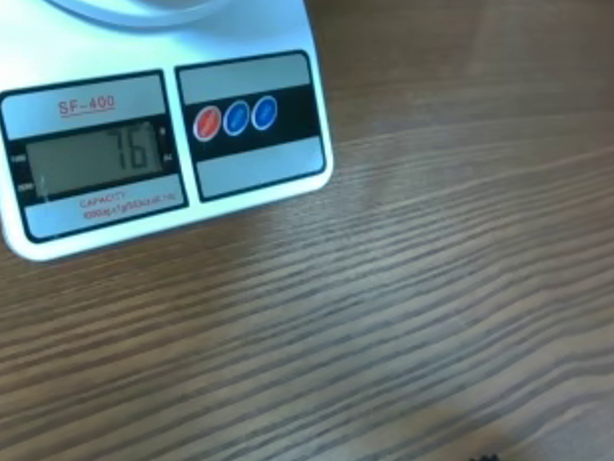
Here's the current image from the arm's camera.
[INFO] depth margin the point at (x=497, y=252) over the point at (x=274, y=124) (mm): 100
[INFO] the point at (x=593, y=18) depth estimate (mm): 457
[INFO] farther one between the point at (x=589, y=338) and the point at (x=413, y=108): point at (x=589, y=338)
[INFO] measured depth of the point at (x=541, y=256) (mm): 404
[INFO] distance from camera to the point at (x=260, y=444) (mm): 284
[INFO] measured distance the point at (x=274, y=124) to the point at (x=260, y=444) (mm): 140
